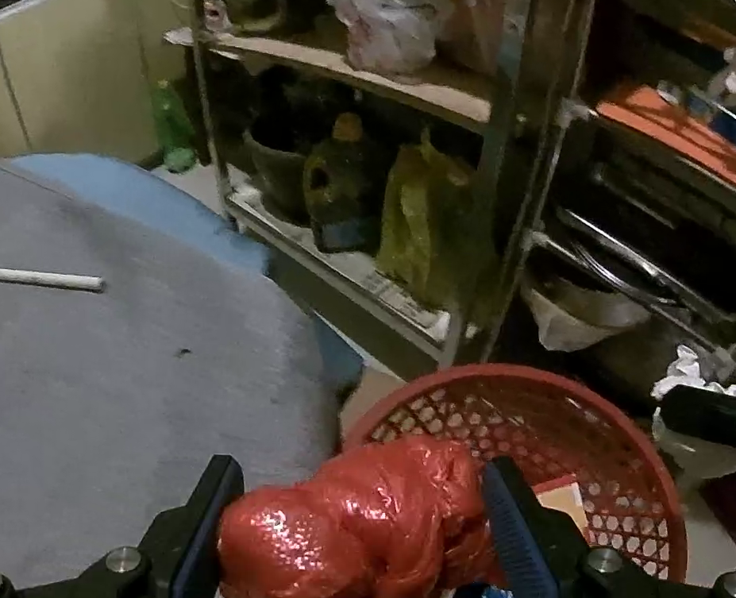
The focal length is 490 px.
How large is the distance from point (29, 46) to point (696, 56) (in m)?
1.495

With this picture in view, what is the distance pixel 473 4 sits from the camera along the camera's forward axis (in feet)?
1.706

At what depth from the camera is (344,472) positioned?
0.347ft

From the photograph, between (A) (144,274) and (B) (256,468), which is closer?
(B) (256,468)

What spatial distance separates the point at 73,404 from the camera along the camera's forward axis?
239mm

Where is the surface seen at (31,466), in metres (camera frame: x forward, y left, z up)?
(0.210, 0.186, -0.088)

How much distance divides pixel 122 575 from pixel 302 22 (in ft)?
3.057

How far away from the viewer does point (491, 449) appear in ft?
1.224

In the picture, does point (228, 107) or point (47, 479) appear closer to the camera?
point (47, 479)

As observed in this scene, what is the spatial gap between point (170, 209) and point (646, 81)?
61.9 cm

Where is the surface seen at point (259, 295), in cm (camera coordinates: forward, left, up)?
(28.4, 6.4, 0.2)

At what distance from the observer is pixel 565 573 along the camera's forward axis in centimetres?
7.0

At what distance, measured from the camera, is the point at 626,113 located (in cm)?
45.8

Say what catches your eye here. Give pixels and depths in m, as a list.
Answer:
- grey felt-like worktop (81,350): 0.266 m
- crinkled red plastic bag (360,558): 0.088 m

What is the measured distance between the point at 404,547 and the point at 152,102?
161.4 centimetres

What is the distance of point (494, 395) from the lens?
343 mm

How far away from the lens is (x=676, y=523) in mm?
248
